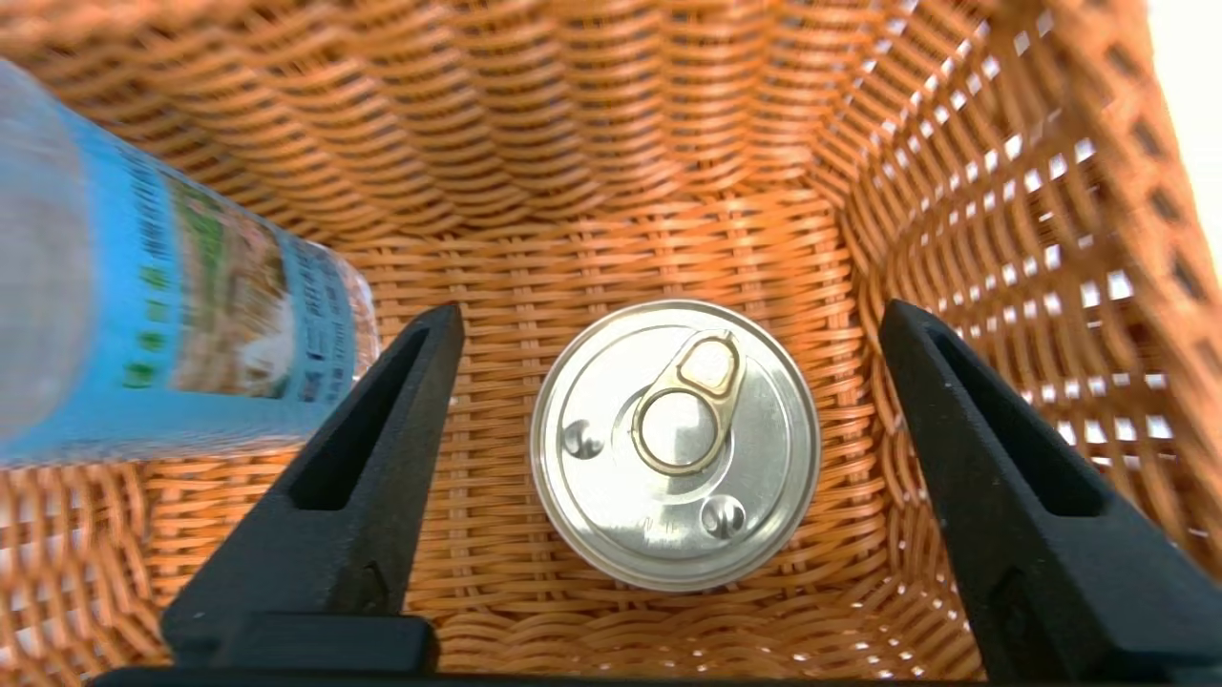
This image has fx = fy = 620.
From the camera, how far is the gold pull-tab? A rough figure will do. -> 14 centimeters.
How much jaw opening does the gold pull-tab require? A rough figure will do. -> 2 centimeters.
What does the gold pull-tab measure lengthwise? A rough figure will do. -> 4 centimeters.
